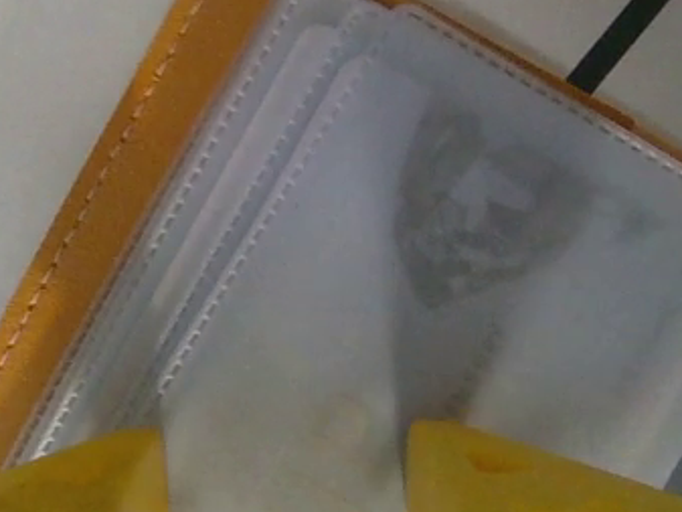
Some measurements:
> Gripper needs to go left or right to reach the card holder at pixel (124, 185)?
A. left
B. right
A
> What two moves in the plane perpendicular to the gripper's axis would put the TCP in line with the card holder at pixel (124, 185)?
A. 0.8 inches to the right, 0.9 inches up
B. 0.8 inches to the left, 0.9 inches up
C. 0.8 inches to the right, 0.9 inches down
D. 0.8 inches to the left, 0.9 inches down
B
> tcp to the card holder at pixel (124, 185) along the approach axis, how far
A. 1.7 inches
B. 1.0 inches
B
